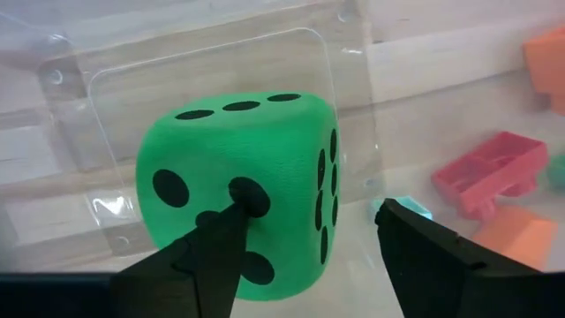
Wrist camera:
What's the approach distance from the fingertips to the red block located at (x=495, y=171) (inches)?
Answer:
2.9 in
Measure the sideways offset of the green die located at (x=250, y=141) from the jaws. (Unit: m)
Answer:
0.023 m to the left
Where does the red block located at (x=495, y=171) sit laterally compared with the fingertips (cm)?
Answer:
12.6 cm to the right
